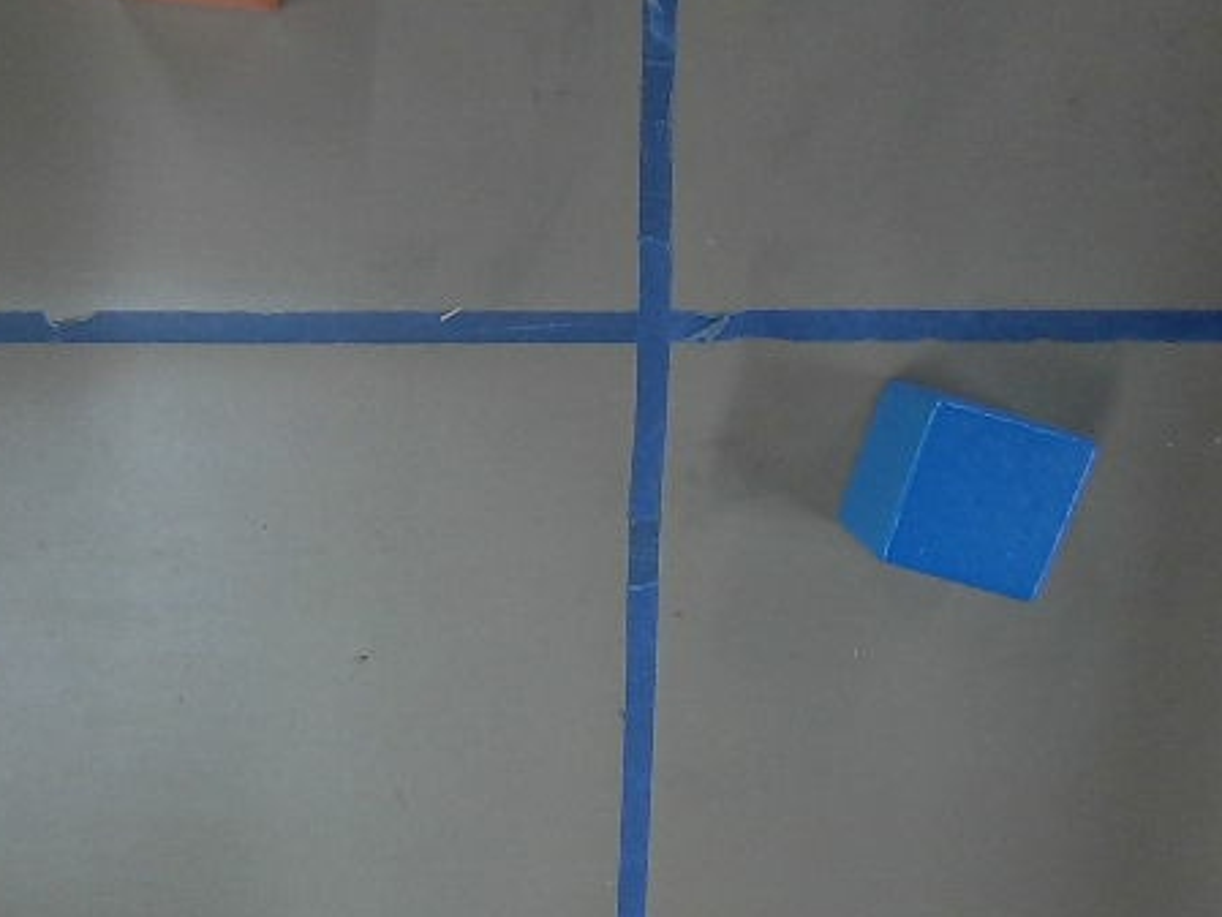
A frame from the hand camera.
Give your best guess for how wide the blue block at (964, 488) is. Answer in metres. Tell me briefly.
From the image, the width of the blue block at (964, 488) is estimated at 0.063 metres.

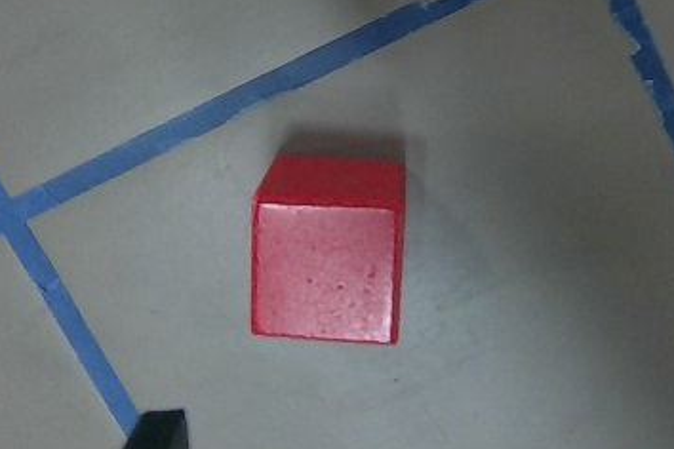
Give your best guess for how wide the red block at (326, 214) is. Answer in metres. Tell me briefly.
From the image, the width of the red block at (326, 214) is estimated at 0.046 metres.

